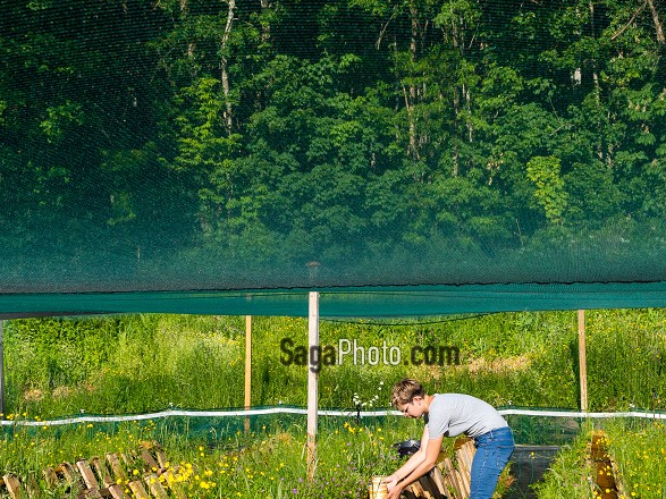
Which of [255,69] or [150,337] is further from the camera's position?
[150,337]

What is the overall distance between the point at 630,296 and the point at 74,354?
9.38 meters

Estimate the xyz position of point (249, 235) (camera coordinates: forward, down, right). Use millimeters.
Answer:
(5978, -75, -494)

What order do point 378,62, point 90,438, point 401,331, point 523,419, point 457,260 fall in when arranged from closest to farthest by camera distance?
point 378,62 < point 457,260 < point 90,438 < point 523,419 < point 401,331

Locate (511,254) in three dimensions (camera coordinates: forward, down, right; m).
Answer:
(6.03, 0.04, 1.08)

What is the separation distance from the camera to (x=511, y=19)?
5.07 metres

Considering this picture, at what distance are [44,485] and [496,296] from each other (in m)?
3.69

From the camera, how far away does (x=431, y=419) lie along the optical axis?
5769 mm

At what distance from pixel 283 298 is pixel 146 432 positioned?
3727 mm

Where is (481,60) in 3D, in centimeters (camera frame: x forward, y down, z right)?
(515, -94, 76)

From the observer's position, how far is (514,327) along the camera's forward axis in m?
14.6

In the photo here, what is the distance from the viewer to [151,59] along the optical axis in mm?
5081

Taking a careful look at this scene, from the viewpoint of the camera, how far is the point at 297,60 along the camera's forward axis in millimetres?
5147

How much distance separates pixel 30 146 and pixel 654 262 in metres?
3.76

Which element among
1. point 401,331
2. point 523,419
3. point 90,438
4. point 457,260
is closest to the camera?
point 457,260

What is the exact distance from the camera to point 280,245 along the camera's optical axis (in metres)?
6.13

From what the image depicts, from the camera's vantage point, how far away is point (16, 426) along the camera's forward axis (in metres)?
9.56

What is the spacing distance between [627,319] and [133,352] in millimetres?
6972

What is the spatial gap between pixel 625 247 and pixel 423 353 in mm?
8709

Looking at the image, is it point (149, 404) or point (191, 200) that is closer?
point (191, 200)

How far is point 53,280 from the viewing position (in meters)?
6.90

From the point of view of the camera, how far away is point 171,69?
5132 millimetres

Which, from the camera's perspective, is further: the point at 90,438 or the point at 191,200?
the point at 90,438
